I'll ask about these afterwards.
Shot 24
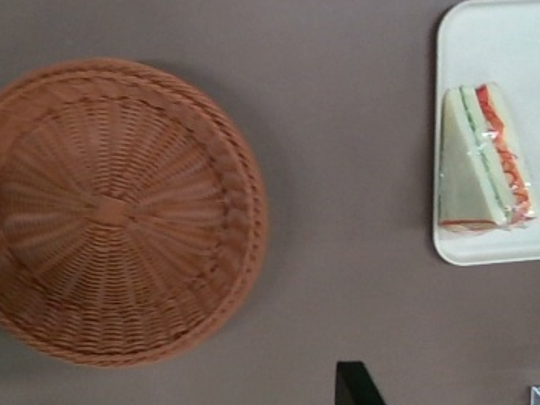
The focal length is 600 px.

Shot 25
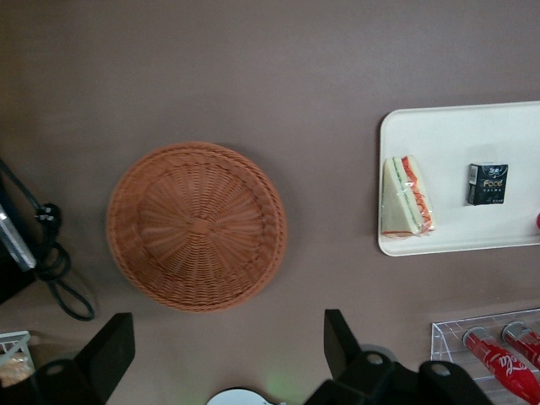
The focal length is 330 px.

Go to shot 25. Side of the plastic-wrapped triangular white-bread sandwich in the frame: right.
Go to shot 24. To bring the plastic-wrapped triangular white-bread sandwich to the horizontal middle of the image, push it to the left.
